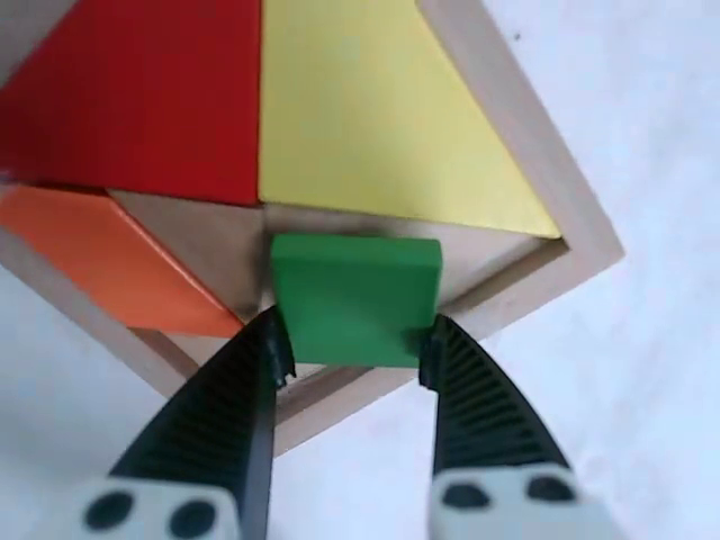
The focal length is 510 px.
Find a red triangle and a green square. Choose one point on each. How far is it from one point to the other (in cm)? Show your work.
Red triangle: pixel (147, 101), depth ≈ 11.0 cm
Green square: pixel (354, 297), depth ≈ 12.0 cm
Difference in the image plane ≈ 6.2 cm
Depth difference = 12.0 − 11.0 = 1.0 cm
Distance = √(difference in the image plane² + depth difference²) = √(6.2² + 1.0²) = 6.3 cm
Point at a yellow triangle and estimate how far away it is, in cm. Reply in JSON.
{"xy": [371, 113], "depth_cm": 11.2}
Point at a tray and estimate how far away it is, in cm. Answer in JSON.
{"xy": [548, 169], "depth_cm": 11.6}
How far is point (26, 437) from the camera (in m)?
0.168
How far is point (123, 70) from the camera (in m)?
0.108
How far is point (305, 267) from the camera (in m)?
0.115
